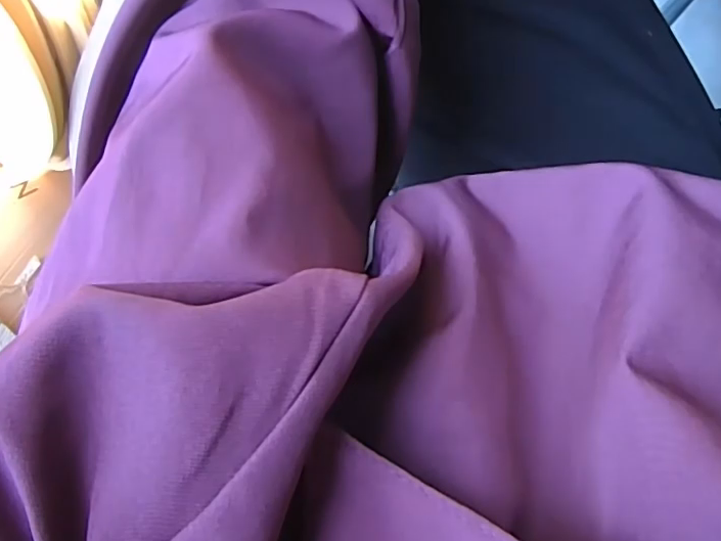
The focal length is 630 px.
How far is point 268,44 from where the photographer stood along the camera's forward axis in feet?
0.657

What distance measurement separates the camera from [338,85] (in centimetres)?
22.0

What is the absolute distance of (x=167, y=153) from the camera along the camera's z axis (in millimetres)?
171

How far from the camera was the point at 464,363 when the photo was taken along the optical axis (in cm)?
16.3

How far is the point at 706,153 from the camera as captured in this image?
0.298 m

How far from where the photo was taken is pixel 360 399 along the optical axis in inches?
6.11

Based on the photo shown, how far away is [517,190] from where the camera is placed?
21.9 centimetres
